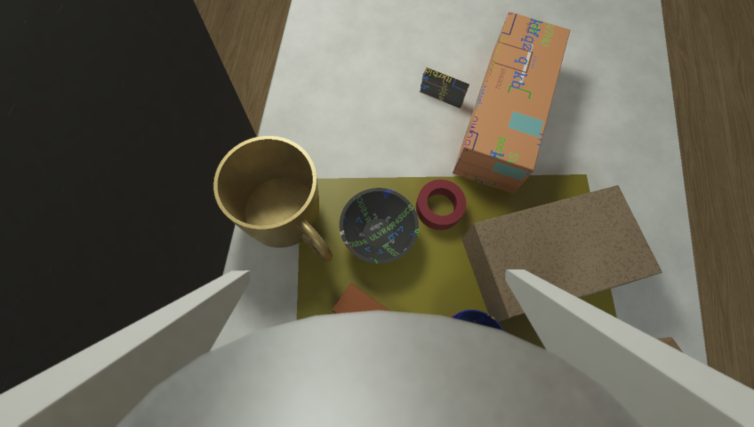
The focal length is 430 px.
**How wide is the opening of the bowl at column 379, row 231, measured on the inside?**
Around 7.3 cm

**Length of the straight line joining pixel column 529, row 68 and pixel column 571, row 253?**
Around 20.5 cm

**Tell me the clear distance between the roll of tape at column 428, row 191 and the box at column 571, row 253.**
Around 1.7 cm

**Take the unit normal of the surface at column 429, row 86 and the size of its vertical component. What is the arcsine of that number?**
Around 0°

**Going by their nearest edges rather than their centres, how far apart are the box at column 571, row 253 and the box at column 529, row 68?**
Around 3.5 cm

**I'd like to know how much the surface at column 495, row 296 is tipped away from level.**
Around 90°

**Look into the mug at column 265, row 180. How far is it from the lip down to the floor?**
Around 7.7 cm

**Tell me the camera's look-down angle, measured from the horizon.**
Around 70°

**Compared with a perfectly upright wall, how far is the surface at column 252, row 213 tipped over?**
Around 90°

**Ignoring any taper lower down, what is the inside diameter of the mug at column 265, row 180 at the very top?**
Around 8.6 cm

